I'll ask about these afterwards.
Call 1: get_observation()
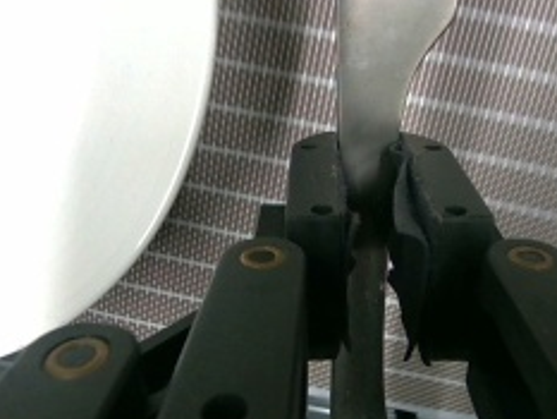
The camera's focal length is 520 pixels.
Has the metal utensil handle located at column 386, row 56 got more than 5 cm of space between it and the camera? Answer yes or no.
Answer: yes
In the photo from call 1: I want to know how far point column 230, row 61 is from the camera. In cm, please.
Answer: 14.8
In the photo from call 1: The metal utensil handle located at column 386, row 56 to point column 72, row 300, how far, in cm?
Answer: 10.6
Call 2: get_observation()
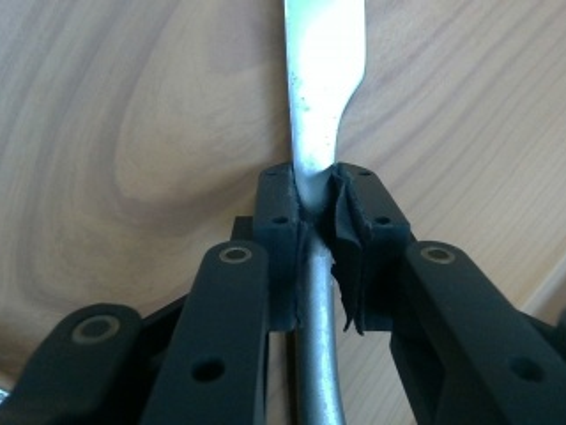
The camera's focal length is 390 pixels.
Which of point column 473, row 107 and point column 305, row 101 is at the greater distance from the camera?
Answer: point column 473, row 107
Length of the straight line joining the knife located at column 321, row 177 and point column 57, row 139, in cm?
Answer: 6.4
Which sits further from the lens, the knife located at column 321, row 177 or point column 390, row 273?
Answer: knife located at column 321, row 177
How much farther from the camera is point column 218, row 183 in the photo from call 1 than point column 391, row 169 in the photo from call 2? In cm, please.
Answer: 4.5
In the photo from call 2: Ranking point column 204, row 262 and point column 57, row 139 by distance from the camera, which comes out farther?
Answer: point column 57, row 139
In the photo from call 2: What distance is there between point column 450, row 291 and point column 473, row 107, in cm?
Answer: 8.2
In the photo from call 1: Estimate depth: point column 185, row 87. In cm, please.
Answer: 12.0
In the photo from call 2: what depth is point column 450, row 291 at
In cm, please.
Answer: 6.2
